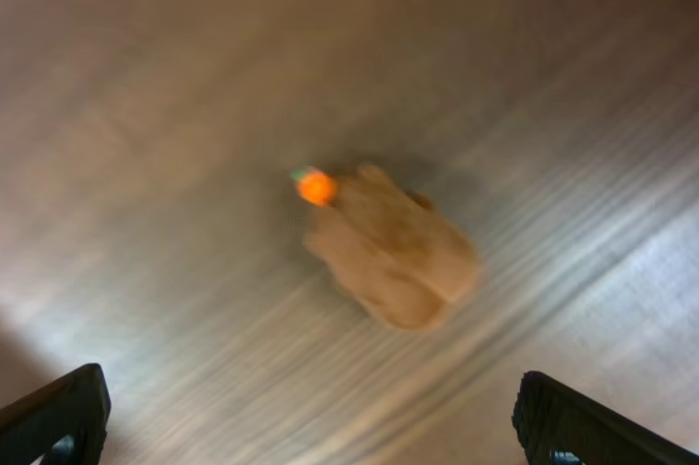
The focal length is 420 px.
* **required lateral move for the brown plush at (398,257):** right
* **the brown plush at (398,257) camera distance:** 26 centimeters
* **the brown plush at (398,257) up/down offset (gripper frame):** 5 centimeters down
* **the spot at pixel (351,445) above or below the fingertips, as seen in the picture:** below
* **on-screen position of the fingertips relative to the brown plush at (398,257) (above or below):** below
